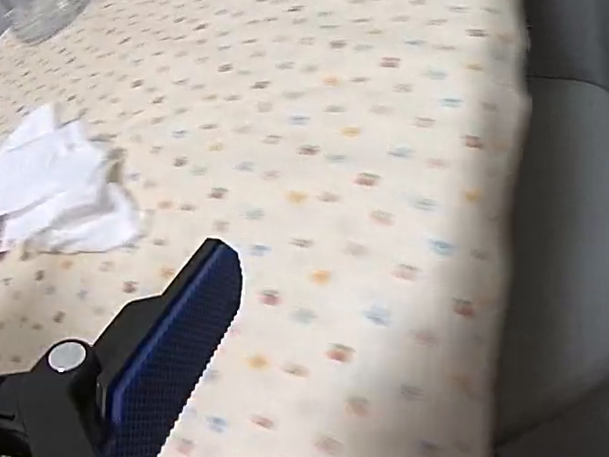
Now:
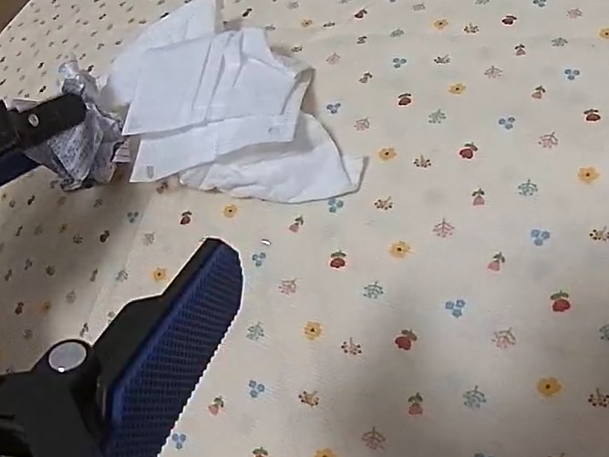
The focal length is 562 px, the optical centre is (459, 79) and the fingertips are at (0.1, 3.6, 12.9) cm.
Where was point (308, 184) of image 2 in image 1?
[113, 235]
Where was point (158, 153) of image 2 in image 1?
[16, 229]
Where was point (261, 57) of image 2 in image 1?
[80, 144]
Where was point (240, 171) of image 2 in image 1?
[67, 232]
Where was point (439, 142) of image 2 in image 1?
[203, 190]
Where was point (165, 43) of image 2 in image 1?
[20, 143]
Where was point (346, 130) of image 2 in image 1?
[140, 191]
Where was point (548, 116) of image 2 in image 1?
[280, 157]
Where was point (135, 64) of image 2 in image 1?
out of view
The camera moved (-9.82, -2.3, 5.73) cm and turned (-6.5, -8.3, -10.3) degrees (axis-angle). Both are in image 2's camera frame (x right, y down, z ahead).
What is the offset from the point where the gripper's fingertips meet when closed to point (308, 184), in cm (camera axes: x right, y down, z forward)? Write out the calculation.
Same point in image 1: (113, 235)
Lens distortion: too large to triangulate
Depth by eye ≈ 24.4 cm
Right of the camera ≈ -6.8 cm
Down from the camera ≈ 4.8 cm
From the fingertips = (right, down, depth) − fingertips = (-6.8, 4.8, 24.4) − (0.1, 3.6, 12.9) = (-6.9, 1.2, 11.5) cm
Between the fingers? no
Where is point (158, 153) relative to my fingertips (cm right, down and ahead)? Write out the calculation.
Same point in image 1: (16, 229)
Lens distortion: too large to triangulate
Depth by eye ≈ 24.9 cm
Right of the camera ≈ -15.0 cm
Down from the camera ≈ 3.7 cm
From the fingertips = (right, down, depth) − fingertips = (-15.0, 3.7, 24.9) − (0.1, 3.6, 12.9) = (-15.1, 0.1, 12.0) cm
Between the fingers? no
